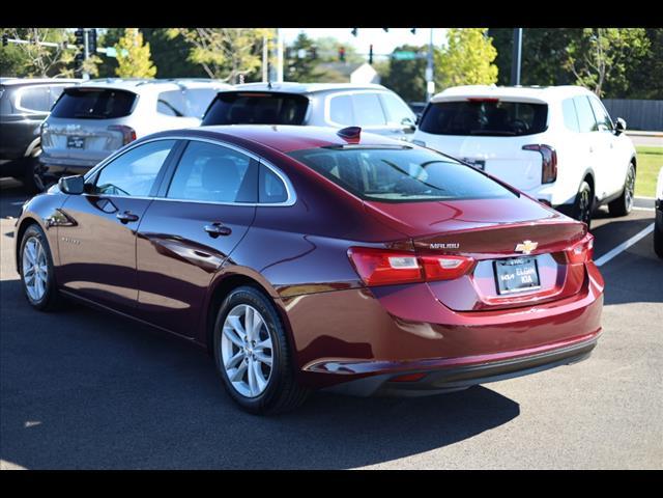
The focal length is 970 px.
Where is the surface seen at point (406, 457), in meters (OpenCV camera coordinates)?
(0.37, 1.01, 4.71)

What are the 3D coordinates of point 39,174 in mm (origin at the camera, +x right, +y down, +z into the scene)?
(-3980, -1011, 13188)

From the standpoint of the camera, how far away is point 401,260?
4.66 metres

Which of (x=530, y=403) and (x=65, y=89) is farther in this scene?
(x=65, y=89)

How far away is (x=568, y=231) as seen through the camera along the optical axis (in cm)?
520

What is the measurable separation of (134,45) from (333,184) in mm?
52408

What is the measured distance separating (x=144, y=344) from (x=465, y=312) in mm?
2947

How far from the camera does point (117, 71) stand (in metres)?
56.7

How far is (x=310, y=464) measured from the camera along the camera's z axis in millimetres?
4617

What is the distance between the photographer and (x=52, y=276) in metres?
7.52

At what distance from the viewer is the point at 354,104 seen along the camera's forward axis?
12.1m

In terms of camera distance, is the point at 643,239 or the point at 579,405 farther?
the point at 643,239

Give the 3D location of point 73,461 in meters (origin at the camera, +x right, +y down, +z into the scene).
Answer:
(-1.24, 1.02, 4.63)

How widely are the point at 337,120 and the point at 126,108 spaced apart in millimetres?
3087

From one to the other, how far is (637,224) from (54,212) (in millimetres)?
8082

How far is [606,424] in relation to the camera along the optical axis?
5.14 m

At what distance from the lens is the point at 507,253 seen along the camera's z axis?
190 inches

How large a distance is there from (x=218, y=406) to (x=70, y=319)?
2.55m

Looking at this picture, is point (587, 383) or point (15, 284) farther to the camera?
point (15, 284)

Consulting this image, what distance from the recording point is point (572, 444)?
485 cm

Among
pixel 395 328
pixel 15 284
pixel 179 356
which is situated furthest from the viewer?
pixel 15 284

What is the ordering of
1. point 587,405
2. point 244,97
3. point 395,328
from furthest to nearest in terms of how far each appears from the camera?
point 244,97 → point 587,405 → point 395,328

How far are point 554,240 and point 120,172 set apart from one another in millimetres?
3279
